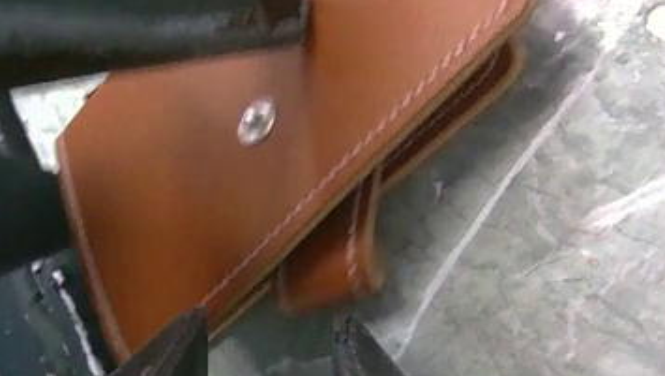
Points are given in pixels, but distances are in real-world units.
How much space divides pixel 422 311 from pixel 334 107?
40 millimetres

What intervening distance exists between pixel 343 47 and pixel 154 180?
2.04 inches

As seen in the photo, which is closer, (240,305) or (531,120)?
(531,120)

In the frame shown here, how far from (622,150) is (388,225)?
46mm

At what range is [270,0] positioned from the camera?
14.2 centimetres

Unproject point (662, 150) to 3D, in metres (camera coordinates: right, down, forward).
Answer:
(0.049, -0.005, 0.124)

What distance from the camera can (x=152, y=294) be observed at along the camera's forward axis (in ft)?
0.532

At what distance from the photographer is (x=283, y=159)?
148mm

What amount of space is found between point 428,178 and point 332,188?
0.021 m

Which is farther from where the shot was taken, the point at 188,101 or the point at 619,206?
the point at 188,101

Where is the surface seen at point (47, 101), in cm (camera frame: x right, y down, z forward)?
(-9.0, -2.7, 25.3)

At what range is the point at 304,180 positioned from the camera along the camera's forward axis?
5.65 inches

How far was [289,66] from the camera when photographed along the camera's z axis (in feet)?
0.502

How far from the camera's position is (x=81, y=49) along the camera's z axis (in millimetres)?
110

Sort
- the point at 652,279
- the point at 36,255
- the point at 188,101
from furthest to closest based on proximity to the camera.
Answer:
1. the point at 36,255
2. the point at 188,101
3. the point at 652,279

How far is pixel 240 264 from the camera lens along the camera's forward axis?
5.86 inches

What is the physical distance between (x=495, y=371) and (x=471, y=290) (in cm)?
1.4

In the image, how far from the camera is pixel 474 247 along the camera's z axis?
14.2cm

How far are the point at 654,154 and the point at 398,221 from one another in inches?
1.88

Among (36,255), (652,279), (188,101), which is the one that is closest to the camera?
(652,279)

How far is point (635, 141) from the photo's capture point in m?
0.127

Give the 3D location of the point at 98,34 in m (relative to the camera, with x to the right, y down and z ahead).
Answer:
(-0.032, -0.021, 0.111)

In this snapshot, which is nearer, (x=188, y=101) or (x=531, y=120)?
(x=531, y=120)
